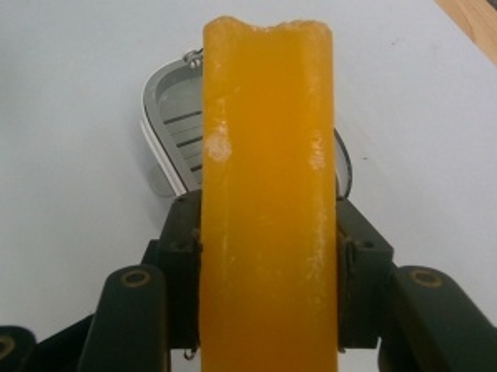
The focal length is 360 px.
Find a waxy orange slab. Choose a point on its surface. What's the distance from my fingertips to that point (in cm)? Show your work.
Where the fingertips would meet: at (255, 220), depth: about 11.2 cm
Waxy orange slab: at (266, 206), depth: about 8.1 cm
Ahead = object depth - fingertip depth = 8.1 - 11.2 = -3.1 cm
Right of the fingertips: about 0.0 cm
Down from the fingertips: about -0.5 cm
Distance = sqrt(ahead^2 + right^2 + down^2) = sqrt((-3.1)^2 + 0.0^2 + (-0.5)^2) = 3.1 cm
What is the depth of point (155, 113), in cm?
19.2
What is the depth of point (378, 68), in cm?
26.6
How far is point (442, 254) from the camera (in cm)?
22.7
